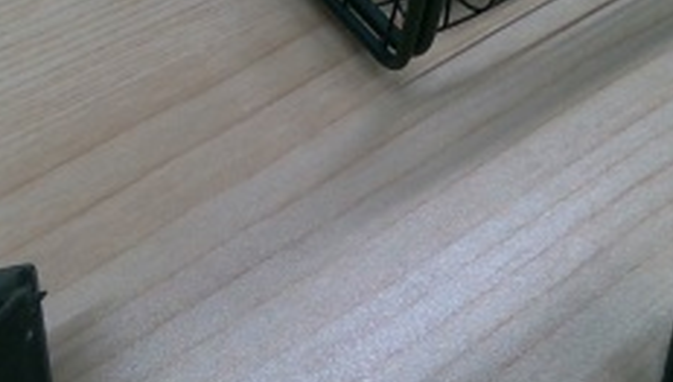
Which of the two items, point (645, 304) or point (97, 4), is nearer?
point (645, 304)

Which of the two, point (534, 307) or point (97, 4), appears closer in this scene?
point (534, 307)

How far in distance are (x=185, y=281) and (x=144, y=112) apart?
3.7cm

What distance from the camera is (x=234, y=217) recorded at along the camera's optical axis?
11.0 cm

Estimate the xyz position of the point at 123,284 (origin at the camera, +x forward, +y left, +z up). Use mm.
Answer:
(102, 36, -16)

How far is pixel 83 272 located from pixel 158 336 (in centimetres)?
1.8

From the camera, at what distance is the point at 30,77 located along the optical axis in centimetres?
12.3

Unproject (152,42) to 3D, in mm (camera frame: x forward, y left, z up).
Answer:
(130, 38, 30)

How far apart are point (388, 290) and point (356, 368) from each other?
0.57 inches

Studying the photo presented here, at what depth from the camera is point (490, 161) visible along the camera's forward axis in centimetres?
12.0

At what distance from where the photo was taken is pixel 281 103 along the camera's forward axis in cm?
12.4

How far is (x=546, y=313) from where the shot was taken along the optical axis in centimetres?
10.5

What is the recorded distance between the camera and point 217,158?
0.116m

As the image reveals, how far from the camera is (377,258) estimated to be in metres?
0.108

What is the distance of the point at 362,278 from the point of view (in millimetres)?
106

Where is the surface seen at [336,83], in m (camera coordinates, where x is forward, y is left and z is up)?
(0.127, 0.000, 0.021)

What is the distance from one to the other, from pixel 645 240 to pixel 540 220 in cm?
1.8

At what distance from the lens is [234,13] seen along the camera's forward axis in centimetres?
13.5

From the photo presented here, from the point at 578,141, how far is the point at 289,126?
5.4 centimetres

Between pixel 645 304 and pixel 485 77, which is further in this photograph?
pixel 485 77

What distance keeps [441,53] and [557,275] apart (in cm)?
5.1
